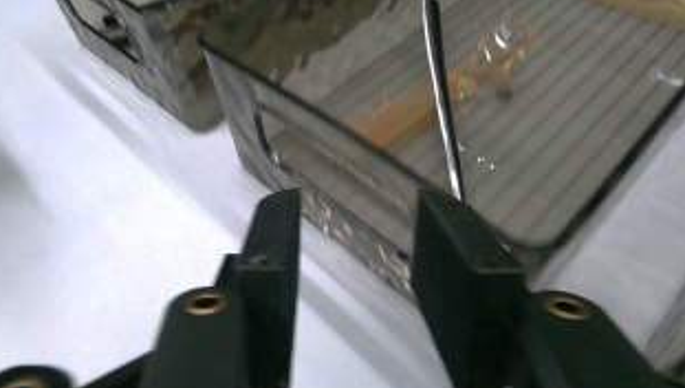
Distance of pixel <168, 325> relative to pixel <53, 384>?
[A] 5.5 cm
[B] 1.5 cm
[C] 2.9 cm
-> [B] 1.5 cm
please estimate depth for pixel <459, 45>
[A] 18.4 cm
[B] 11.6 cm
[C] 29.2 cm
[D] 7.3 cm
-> [C] 29.2 cm
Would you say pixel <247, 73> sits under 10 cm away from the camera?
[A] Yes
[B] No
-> [B] No
